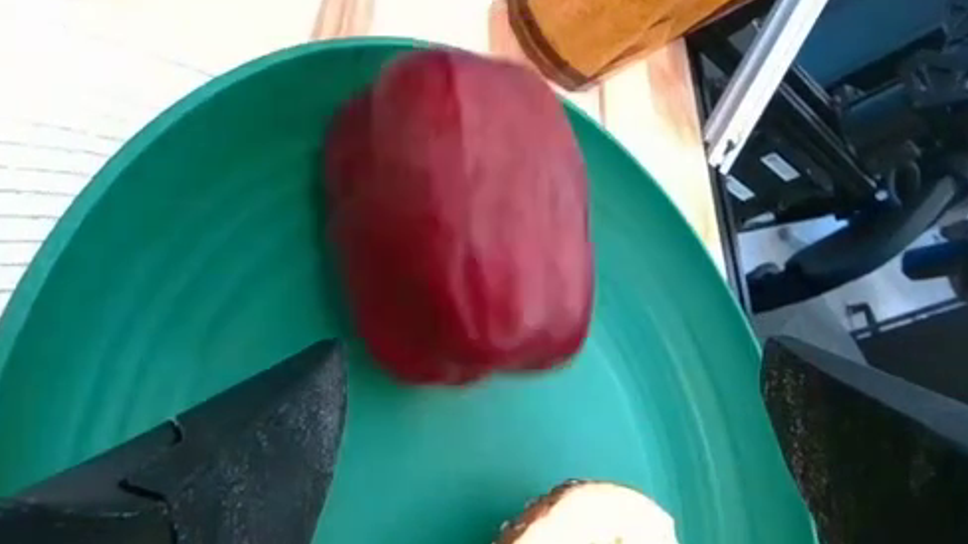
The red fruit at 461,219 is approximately 6.4cm in width.
